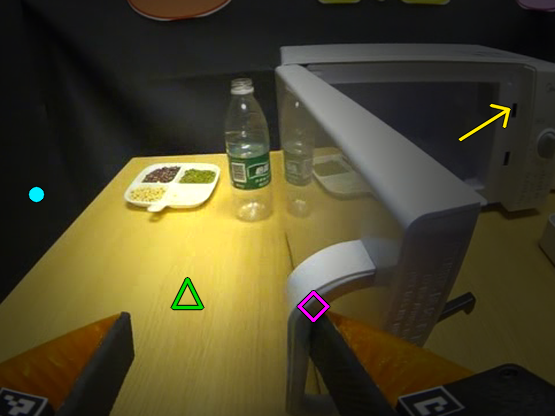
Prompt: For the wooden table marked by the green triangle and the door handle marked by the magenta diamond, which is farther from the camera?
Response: the wooden table

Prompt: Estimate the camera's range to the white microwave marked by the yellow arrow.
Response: about 400 mm

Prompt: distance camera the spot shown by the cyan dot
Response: about 717 mm

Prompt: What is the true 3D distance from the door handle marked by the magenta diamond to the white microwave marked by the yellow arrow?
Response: about 432 mm

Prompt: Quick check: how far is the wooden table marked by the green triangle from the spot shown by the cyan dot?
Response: about 576 mm

